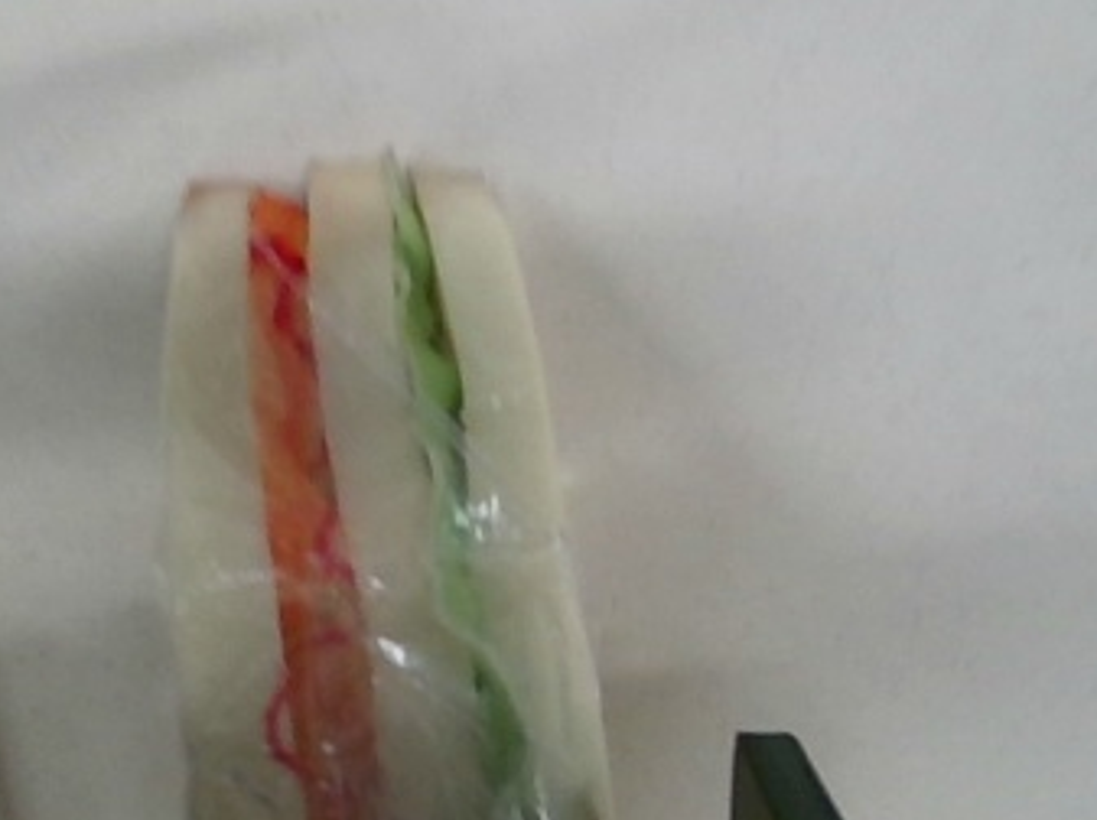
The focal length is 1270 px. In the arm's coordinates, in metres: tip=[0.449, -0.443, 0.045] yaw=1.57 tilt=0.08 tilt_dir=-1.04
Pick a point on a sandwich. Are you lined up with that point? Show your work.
Sandwich: pixel (372, 587)
Where the gripper would land: (371, 749)
Error right in the picture: about 0.002 m
Error up in the picture: about 0.027 m
Picture right, in the arm's axes = (cos(yaw), sin(yaw)) = (cos(1.57), sin(1.57)) = (0.001, 1.000)
Picture up, in the arm's axes = (-sin(yaw), cos(yaw)) = (-1.000, 0.001)
Move = error right * picture right + error up * picture up = 0.002 * (0.001, 1.000) + 0.027 * (-1.000, 0.001) = (-0.027, 0.002) m
Target = tip + move = (0.449, -0.443) + (-0.027, 0.002) = (0.422, -0.441) m
Length of the move = sqrt((-0.027)^2 + 0.002^2) = 0.027 m
Lined up (within 0.02 m)? 0.027 >= 0.02, so no
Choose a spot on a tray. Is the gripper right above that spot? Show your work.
Tray: pixel (978, 138)
Where the gripper would land: (371, 749)
Error right in the picture: about 0.084 m
Error up in the picture: about 0.076 m
Picture right, in the arm's axes = (cos(yaw), sin(yaw)) = (cos(1.57), sin(1.57)) = (0.001, 1.000)
Picture up, in the arm's axes = (-sin(yaw), cos(yaw)) = (-1.000, 0.001)
Move = error right * picture right + error up * picture up = 0.084 * (0.001, 1.000) + 0.076 * (-1.000, 0.001) = (-0.076, 0.084) m
Target = tip + move = (0.449, -0.443) + (-0.076, 0.084) = (0.373, -0.359) m
Length of the move = sqrt((-0.076)^2 + 0.084^2) = 0.113 m
Lined up (within 0.02 m)? 0.113 >= 0.02, so no
